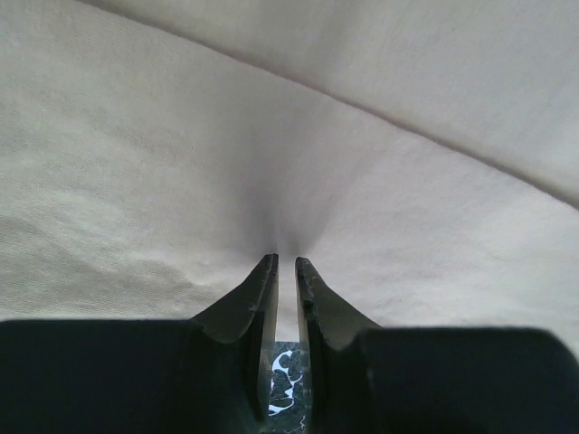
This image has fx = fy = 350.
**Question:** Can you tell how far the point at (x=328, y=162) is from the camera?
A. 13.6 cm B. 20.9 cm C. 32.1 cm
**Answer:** A

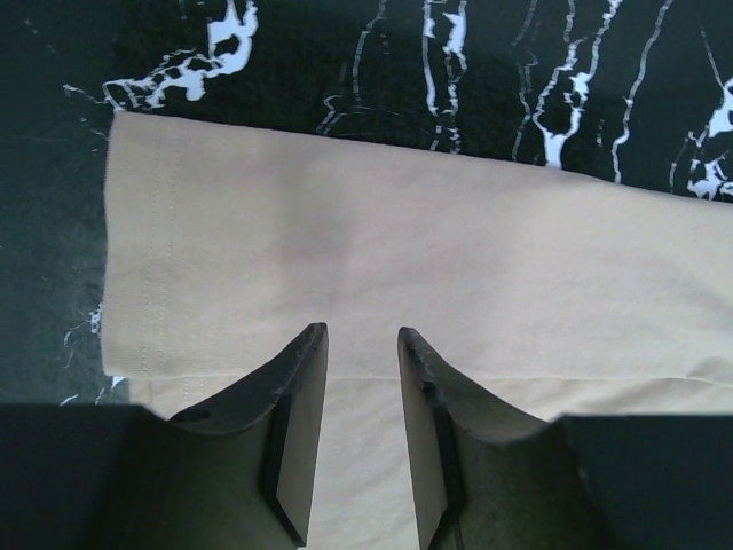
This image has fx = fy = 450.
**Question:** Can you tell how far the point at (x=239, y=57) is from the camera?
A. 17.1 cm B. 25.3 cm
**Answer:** A

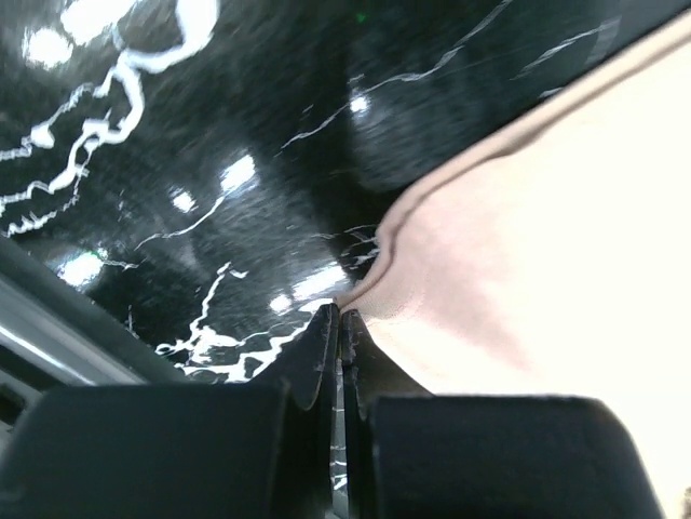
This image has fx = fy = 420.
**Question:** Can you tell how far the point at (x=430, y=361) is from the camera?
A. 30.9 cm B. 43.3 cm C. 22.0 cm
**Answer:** C

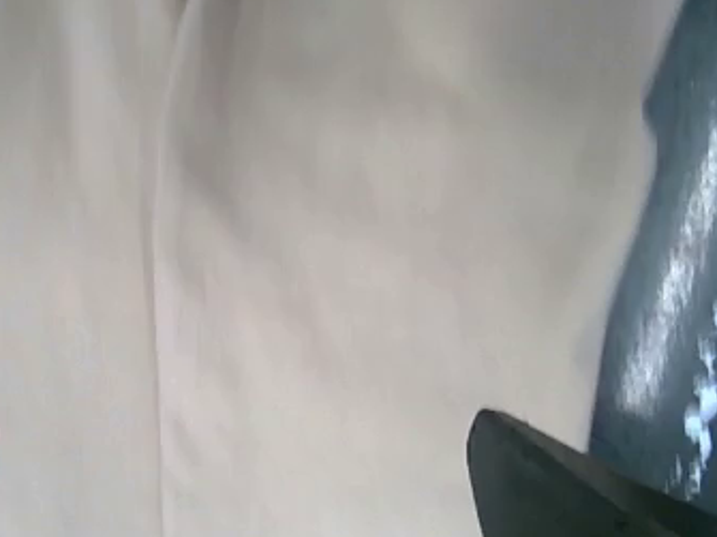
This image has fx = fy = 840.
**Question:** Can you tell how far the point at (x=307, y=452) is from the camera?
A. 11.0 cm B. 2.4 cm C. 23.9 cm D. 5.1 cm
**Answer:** C

